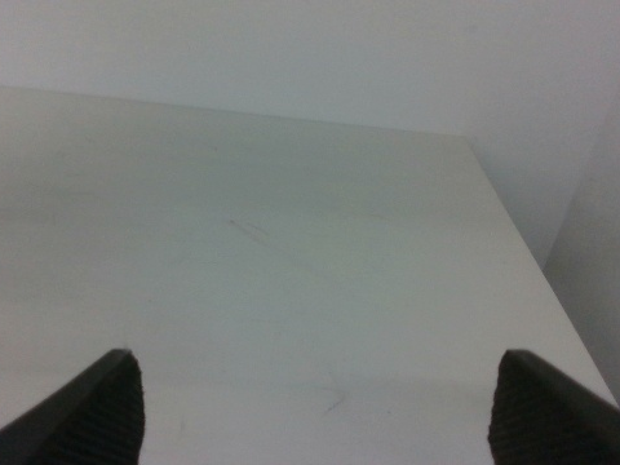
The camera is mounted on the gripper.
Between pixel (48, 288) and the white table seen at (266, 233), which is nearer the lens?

It looks like pixel (48, 288) is nearer.

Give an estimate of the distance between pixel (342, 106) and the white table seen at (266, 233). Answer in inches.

Estimated: 9.9 in.

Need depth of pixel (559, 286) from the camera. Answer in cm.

About 71.7 cm from the camera.

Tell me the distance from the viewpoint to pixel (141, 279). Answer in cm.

That's 38.0 cm.

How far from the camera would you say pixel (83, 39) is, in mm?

595 mm, roughly.

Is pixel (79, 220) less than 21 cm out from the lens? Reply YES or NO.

NO

